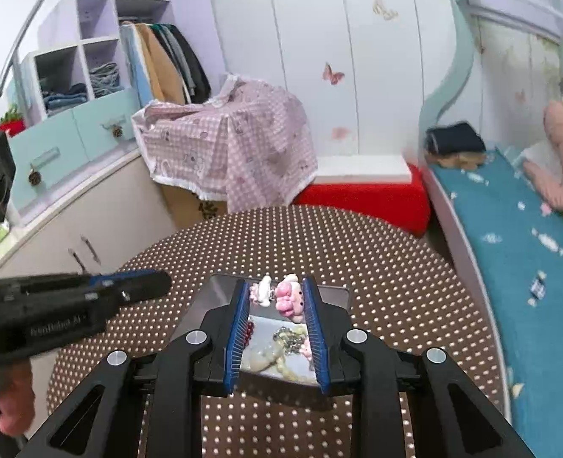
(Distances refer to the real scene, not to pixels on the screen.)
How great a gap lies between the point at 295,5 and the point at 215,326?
1.615 m

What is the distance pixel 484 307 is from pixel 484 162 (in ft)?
3.219

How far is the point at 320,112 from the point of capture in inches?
56.37

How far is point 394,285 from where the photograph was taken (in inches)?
11.58

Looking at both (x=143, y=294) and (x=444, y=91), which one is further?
(x=444, y=91)

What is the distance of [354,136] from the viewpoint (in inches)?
57.84

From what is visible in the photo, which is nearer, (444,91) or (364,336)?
(364,336)

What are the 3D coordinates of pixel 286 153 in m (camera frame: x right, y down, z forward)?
(0.025, -0.356, 1.210)

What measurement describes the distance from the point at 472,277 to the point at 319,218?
61.5cm

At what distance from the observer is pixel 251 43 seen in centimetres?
125.6

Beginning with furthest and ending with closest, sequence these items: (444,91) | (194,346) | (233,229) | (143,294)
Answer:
(444,91) > (233,229) > (143,294) > (194,346)

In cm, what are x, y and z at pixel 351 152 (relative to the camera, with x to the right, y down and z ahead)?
(43.3, -46.6, 153.1)

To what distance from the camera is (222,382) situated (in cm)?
6.2

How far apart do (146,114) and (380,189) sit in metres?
1.145

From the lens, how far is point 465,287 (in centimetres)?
26.1

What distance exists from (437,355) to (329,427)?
0.174 meters

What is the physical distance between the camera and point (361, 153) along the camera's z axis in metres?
1.517

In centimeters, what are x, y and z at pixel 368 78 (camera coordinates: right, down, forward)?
(49.8, -83.8, 124.4)

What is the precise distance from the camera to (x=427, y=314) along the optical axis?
25.0 cm

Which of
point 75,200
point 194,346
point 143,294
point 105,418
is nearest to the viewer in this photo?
point 105,418

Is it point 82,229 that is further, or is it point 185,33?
point 185,33

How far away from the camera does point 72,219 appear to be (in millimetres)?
686

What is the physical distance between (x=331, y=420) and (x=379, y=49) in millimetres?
1563
